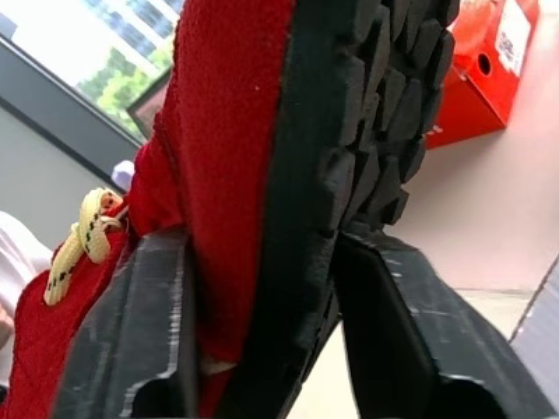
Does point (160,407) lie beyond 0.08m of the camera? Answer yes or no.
No.
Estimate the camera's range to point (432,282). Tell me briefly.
Its depth is about 0.075m.
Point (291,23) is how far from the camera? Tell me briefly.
It's roughly 0.072m from the lens.
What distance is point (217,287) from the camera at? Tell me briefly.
It's about 0.087m away.
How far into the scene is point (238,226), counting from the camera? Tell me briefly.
I'd estimate 0.082m.
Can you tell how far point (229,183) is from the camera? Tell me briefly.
Estimated at 0.080m.
